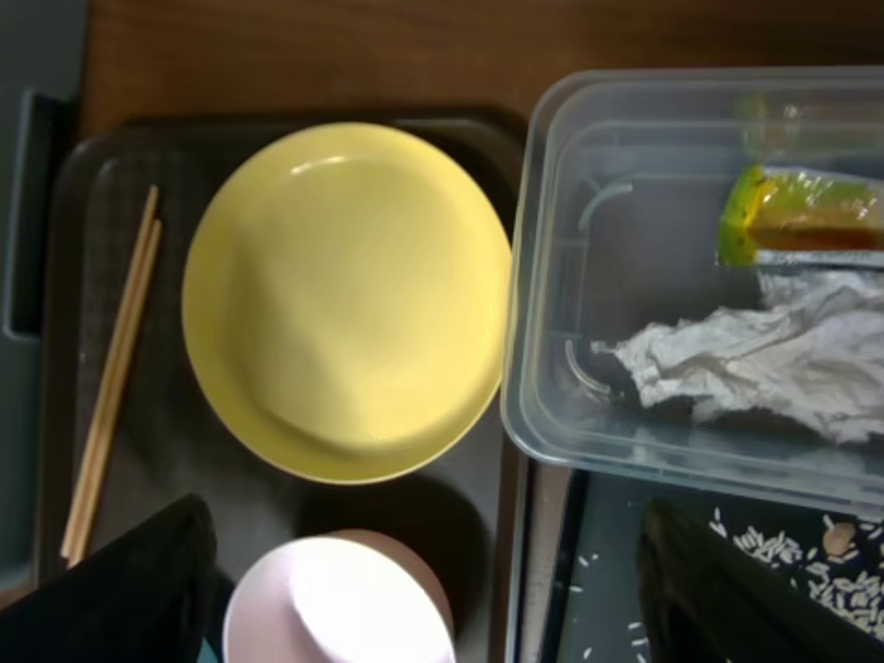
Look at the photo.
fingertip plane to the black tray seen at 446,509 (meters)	0.18
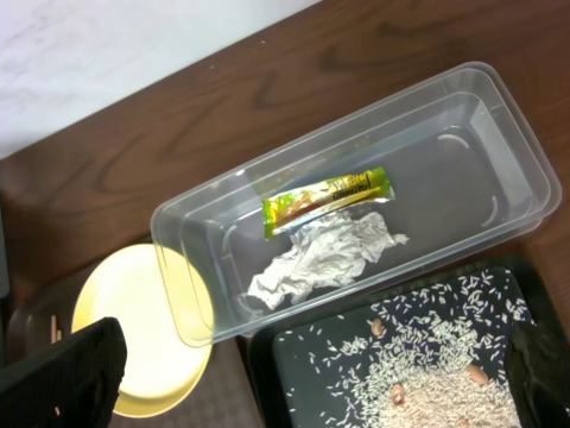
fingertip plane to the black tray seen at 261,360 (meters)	0.23
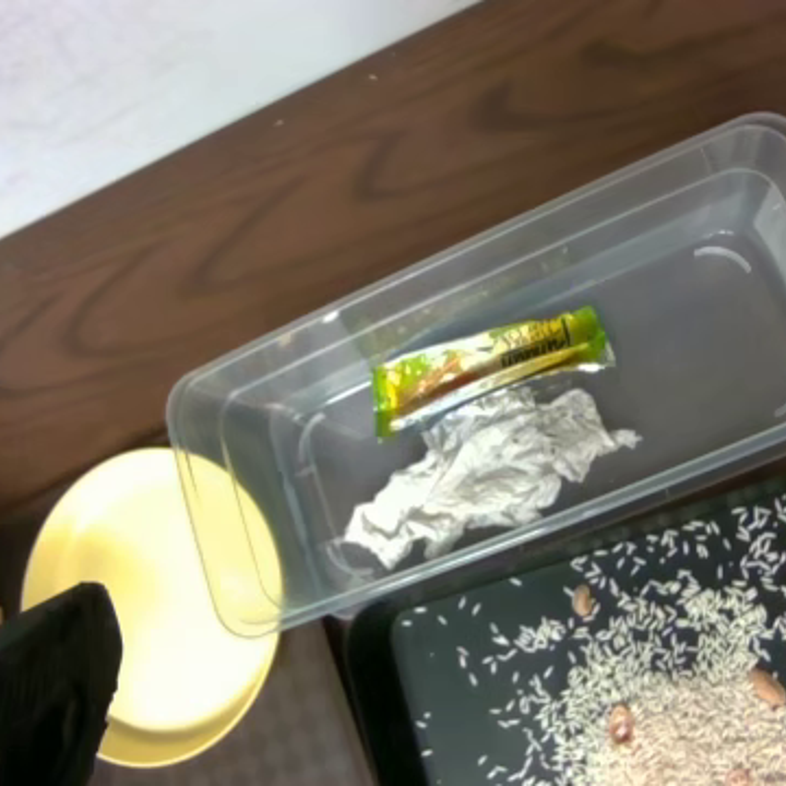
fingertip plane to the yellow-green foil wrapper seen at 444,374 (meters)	0.29
